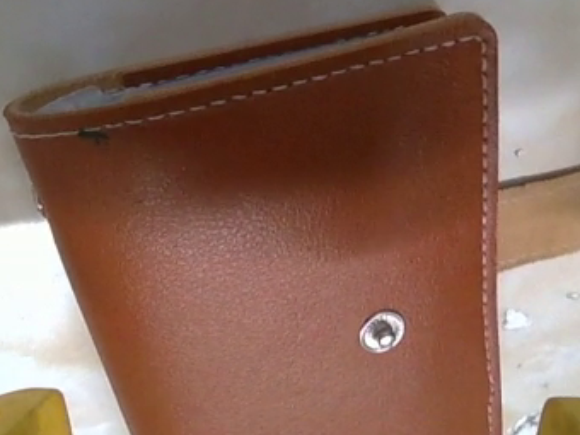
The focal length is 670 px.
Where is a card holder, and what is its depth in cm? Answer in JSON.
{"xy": [270, 210], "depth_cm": 10.5}
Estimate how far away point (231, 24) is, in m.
0.112
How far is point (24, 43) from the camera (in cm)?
10.5
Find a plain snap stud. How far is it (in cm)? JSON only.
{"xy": [384, 330], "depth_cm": 12.2}
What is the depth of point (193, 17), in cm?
11.0
